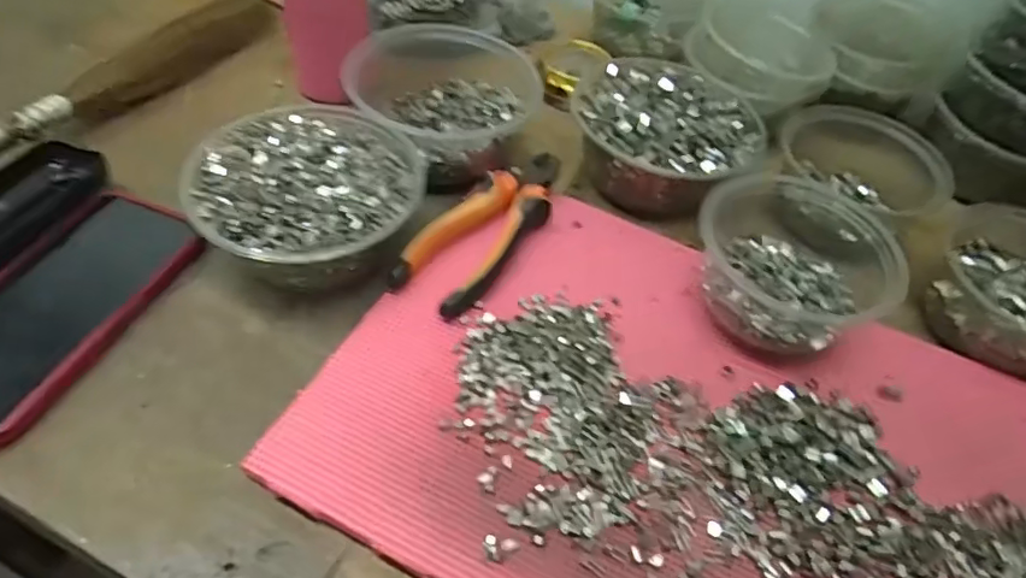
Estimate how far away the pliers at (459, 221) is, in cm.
43.7
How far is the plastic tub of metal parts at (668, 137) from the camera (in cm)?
49.6
